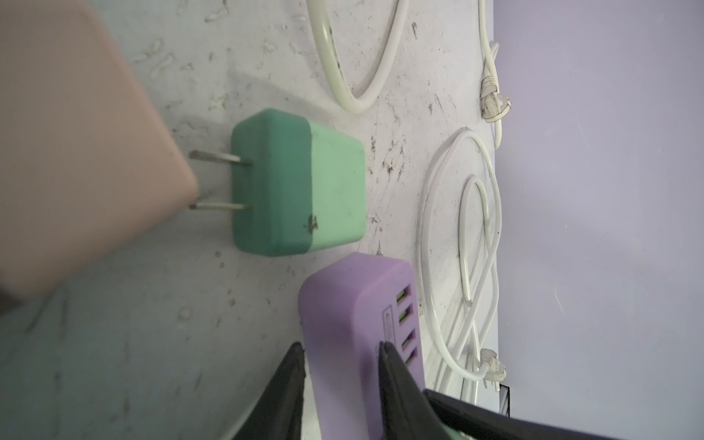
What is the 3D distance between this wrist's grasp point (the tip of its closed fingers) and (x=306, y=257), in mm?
41

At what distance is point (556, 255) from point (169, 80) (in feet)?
1.78

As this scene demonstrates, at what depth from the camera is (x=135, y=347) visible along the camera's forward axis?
6.7cm

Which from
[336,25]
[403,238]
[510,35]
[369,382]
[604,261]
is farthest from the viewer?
[510,35]

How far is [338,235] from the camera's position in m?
0.09

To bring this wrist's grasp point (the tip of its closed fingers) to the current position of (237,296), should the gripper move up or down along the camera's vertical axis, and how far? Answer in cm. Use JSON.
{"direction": "up", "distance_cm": 2.4}

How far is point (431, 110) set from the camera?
0.21 metres

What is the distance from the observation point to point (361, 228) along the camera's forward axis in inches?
3.94

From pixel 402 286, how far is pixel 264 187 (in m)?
0.08

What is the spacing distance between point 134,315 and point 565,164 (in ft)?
1.77

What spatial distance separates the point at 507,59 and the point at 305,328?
1.773 feet

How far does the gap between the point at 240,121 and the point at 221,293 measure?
5.4 centimetres

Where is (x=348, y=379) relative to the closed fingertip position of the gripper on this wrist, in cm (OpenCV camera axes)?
(0.2, 0.8, 0.1)

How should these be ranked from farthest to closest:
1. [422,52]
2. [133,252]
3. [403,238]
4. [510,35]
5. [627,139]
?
[510,35] > [627,139] > [422,52] > [403,238] > [133,252]

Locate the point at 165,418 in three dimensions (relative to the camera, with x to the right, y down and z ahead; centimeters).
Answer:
(-5.3, 5.5, 7.2)

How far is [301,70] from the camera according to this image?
10.8 centimetres

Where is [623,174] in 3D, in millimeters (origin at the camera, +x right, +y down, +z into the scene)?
(408, -57, 361)

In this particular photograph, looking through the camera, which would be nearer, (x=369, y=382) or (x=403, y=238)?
(x=369, y=382)

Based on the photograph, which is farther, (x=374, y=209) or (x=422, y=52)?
(x=422, y=52)

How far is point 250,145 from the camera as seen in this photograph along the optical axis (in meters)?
0.07

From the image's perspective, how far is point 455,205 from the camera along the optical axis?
0.26m

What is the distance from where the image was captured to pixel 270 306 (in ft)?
0.32

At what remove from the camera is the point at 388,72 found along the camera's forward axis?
162 mm

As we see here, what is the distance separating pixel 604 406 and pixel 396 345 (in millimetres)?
542

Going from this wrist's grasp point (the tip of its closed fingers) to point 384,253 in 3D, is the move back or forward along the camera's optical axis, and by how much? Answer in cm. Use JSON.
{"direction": "forward", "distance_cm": 6.6}

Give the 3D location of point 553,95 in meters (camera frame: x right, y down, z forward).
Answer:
(0.339, -0.184, 0.402)
